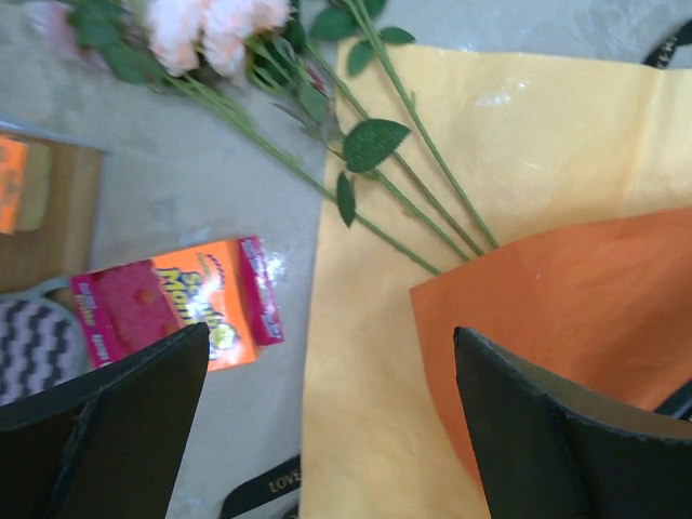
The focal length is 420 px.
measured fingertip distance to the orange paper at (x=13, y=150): 12 inches.
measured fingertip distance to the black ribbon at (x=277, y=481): 12 inches.
